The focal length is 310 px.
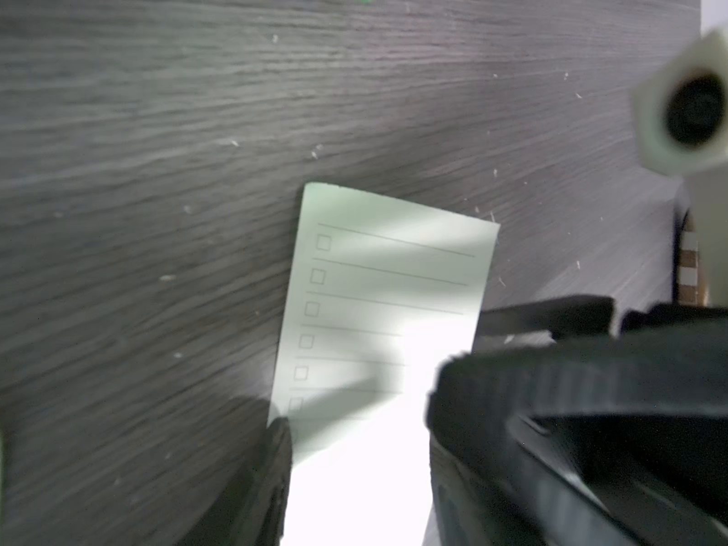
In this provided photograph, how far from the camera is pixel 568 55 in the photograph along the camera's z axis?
0.559 ft

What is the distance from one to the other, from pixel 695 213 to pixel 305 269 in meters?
0.124

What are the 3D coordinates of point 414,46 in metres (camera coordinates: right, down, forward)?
(0.018, -0.077, 0.109)

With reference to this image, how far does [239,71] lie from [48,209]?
0.172 feet

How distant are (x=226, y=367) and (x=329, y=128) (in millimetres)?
73

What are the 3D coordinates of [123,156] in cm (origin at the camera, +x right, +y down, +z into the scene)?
(-5.4, -2.5, 6.7)

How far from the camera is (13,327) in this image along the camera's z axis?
6.0 centimetres

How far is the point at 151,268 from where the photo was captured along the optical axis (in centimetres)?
7.2

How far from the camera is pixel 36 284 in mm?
61

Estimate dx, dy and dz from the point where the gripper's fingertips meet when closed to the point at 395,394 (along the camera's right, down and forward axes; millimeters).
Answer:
(14, -5, 18)

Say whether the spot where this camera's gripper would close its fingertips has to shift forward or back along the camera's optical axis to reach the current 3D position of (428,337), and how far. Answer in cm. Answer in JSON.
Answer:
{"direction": "forward", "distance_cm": 2.0}

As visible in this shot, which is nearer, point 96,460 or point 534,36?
point 96,460

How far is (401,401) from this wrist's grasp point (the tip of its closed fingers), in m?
0.026

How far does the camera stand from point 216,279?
0.265ft

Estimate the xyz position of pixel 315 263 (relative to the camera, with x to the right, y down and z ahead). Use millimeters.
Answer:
(-15, -3, 95)

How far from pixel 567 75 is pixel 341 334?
0.185 m

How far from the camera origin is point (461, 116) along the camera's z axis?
0.413ft

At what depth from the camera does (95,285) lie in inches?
2.63

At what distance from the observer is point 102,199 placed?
66 mm

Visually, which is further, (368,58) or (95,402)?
(368,58)

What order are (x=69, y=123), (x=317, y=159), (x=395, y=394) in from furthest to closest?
(x=395, y=394)
(x=317, y=159)
(x=69, y=123)

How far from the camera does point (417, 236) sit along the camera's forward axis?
0.108 metres

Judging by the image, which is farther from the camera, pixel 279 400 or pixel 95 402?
pixel 279 400

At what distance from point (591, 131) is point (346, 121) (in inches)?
7.10

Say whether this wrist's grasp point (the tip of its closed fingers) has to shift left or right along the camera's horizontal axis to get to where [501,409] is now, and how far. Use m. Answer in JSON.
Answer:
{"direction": "right", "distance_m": 0.027}

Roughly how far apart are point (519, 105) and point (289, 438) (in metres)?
0.166

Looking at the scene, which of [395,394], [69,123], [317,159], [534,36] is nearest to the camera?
[69,123]
